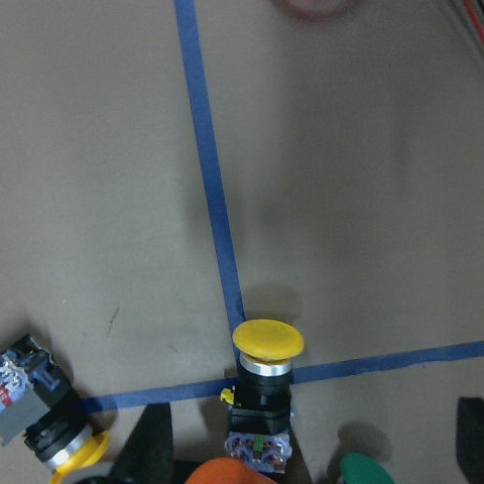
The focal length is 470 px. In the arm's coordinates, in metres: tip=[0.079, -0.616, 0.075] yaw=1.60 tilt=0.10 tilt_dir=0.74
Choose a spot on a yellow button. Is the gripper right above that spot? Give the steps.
Yellow button: at (269, 340)
Where the gripper would land: (284, 307)
Error right in the picture ≈ -0.009 m
Error up in the picture ≈ -0.010 m
Picture right, in the arm's axes = (cos(yaw), sin(yaw)) = (cos(1.60), sin(1.60)) = (-0.029, 1.000)
Picture up, in the arm's axes = (-sin(yaw), cos(yaw)) = (-1.000, -0.029)
Move = error right × picture right + error up × picture up = -0.009 × (-0.029, 1.000) + (-0.010) × (-1.000, -0.029) = (0.010, -0.009) m
Target = tip + move = (0.079, -0.616) + (0.010, -0.009) = (0.089, -0.625) m
Distance to move = √(0.010² + (-0.009)²) = 0.013 m
Lined up (within 0.02 m)? 0.013 < 0.02, so yes
